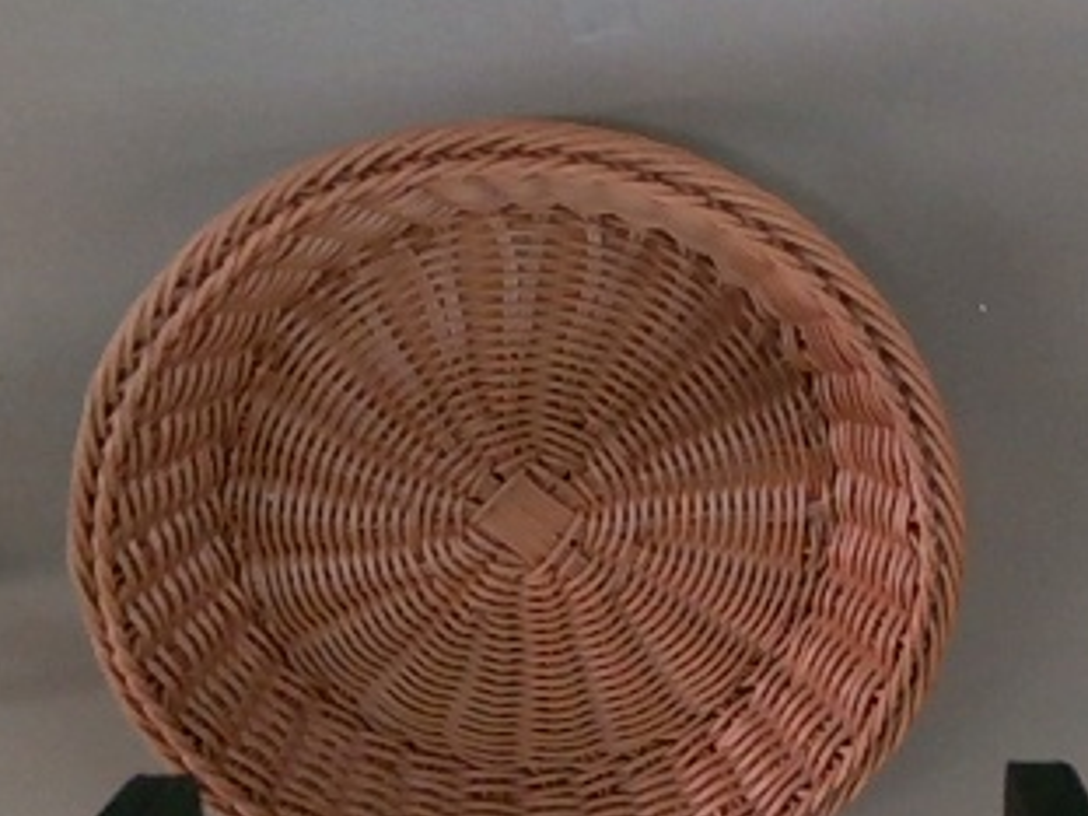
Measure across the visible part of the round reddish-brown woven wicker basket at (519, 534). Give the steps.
True span: about 29.3 cm
Edges: (71, 523), (960, 523)
Span in the image = 960 - 71 = 889 px
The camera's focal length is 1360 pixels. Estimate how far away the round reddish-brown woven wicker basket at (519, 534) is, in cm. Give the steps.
Depth = focal length * true span / span in the image = 1360 * 29.3 / 889 = 44.8 cm
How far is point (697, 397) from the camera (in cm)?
48.5
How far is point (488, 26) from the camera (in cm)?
46.3
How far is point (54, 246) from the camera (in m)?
0.48
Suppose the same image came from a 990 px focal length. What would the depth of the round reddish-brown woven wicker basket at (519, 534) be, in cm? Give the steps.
Depth = focal length * true span / span in the image = 990 * 29.3 / 889 = 32.6 cm
